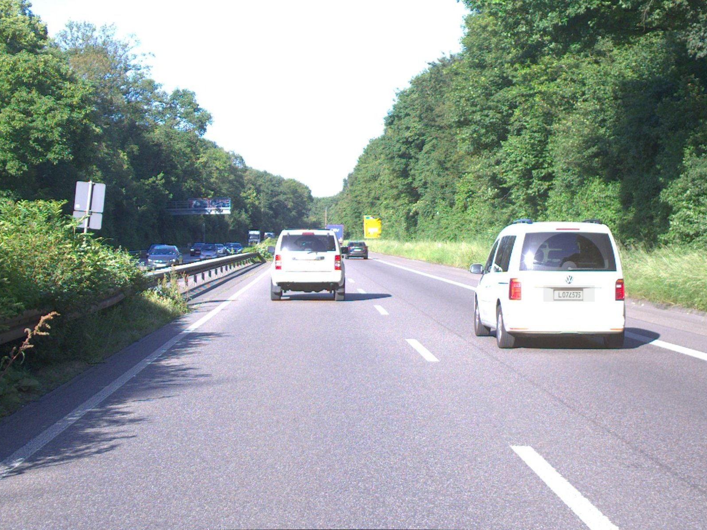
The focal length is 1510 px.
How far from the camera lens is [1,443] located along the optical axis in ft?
36.1

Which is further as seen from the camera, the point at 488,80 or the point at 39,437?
the point at 488,80

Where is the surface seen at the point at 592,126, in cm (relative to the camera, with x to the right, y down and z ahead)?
(907, -524, 5758)

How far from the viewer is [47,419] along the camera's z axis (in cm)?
1234

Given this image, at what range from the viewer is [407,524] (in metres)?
8.12

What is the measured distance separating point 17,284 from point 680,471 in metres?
6.80

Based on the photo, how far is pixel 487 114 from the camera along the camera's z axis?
7992 centimetres

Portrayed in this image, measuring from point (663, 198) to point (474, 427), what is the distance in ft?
136

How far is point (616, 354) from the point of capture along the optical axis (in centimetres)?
1977

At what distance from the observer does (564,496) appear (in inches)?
352

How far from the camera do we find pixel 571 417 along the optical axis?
1283cm

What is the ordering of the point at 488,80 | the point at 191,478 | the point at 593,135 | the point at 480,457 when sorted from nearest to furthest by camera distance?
the point at 191,478 < the point at 480,457 < the point at 593,135 < the point at 488,80

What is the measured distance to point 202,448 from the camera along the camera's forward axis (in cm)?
1091

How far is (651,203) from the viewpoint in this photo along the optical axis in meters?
53.1

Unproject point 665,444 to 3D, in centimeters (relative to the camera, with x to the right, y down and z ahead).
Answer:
(233, 133, 1134)

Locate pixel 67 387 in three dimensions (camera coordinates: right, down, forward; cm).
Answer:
(-288, 122, 1521)

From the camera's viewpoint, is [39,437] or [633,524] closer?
[633,524]

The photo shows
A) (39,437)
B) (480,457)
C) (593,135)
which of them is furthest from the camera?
(593,135)

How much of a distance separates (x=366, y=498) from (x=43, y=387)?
6.70 metres

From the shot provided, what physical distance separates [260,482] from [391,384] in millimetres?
6281

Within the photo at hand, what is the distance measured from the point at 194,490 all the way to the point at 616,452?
3349mm

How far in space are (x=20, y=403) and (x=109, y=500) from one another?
16.0 ft

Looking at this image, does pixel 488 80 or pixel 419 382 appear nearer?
pixel 419 382
